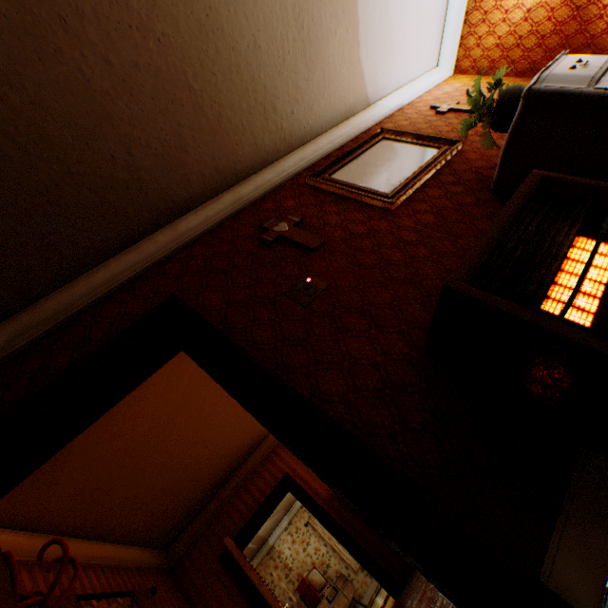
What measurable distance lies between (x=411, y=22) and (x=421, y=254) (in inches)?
150

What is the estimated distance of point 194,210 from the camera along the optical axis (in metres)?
2.79

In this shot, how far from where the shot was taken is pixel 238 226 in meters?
2.75

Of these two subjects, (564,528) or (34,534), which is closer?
(564,528)

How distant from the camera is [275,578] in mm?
9156

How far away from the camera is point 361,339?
5.87 feet

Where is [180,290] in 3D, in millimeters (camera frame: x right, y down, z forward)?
(-926, -103, 2271)

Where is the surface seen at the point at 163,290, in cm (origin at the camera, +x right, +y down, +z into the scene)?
(-106, -10, 229)

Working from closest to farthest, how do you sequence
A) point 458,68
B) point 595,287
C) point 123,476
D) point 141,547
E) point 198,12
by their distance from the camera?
point 595,287, point 198,12, point 123,476, point 141,547, point 458,68

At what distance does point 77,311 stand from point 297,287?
1.61m

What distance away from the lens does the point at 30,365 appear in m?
1.96

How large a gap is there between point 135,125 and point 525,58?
5.29 m

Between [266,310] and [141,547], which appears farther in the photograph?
[141,547]

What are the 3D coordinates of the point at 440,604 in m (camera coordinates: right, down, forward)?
(1.13, 2.49, 2.52)

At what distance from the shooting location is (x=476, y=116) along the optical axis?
2.60 meters

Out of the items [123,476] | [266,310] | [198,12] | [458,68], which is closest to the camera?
[266,310]

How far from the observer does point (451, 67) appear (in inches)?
192

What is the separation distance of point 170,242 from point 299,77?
2108 mm

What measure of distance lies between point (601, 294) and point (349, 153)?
269 cm

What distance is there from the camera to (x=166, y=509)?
15.2ft

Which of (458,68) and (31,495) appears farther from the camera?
(458,68)

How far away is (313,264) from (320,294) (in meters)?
0.31

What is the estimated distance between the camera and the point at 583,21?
3.75 m
